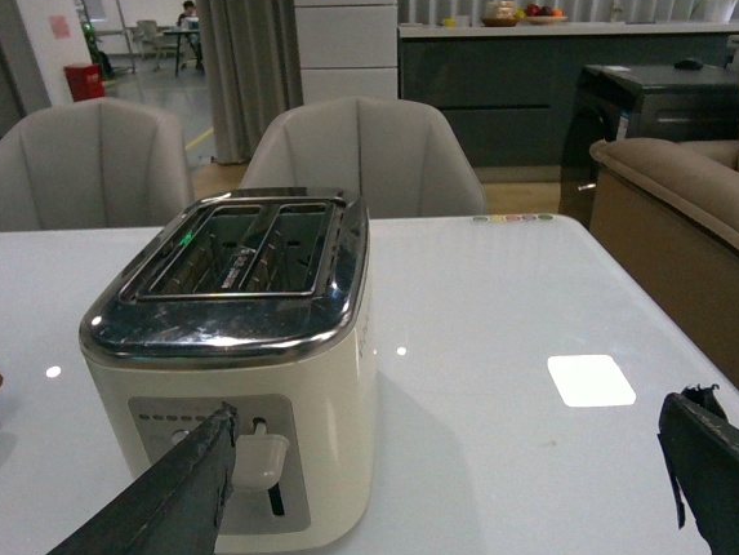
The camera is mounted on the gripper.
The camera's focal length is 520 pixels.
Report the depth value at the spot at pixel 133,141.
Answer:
Close to 102.6 centimetres.
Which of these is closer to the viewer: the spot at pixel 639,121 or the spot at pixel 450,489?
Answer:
The spot at pixel 450,489 is closer.
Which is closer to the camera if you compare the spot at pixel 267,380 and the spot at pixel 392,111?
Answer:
Pretty sure it's the spot at pixel 267,380.
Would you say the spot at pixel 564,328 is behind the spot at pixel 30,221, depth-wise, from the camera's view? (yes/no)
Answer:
no
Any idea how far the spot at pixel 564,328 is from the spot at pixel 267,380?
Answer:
Looks like 43.3 centimetres.
